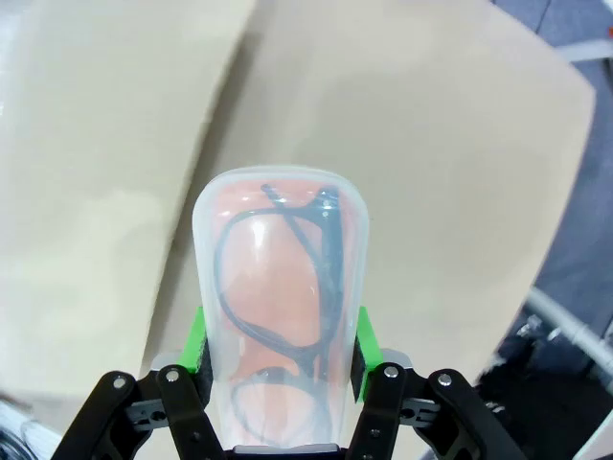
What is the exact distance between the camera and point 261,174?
11.5 centimetres

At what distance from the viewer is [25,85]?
126 mm

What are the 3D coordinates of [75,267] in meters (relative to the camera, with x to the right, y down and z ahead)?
(-0.150, 0.020, 0.188)

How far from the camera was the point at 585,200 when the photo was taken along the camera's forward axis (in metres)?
1.23

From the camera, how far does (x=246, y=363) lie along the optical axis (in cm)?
12.9

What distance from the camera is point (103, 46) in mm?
143

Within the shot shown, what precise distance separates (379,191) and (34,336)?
0.925 feet

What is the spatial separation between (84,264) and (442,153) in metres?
0.27

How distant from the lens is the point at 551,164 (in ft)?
0.85

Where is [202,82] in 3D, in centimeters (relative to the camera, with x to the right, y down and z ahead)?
(-6.1, -9.0, 18.4)

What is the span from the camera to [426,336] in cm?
30.1

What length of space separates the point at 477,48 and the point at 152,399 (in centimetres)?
30.4

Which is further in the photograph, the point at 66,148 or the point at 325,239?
the point at 66,148

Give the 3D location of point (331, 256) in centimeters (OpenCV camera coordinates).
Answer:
(0.9, 0.7, 12.0)

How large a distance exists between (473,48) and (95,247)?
312 mm

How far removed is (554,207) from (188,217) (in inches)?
12.89

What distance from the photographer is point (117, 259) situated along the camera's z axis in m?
0.20

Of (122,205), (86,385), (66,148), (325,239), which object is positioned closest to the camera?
(325,239)

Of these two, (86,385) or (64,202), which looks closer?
(64,202)

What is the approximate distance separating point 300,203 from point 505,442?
97 millimetres

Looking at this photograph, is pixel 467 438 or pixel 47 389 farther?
pixel 47 389

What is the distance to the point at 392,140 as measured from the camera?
24.4 centimetres

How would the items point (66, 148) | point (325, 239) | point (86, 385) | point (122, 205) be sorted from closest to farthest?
point (325, 239) < point (66, 148) < point (122, 205) < point (86, 385)
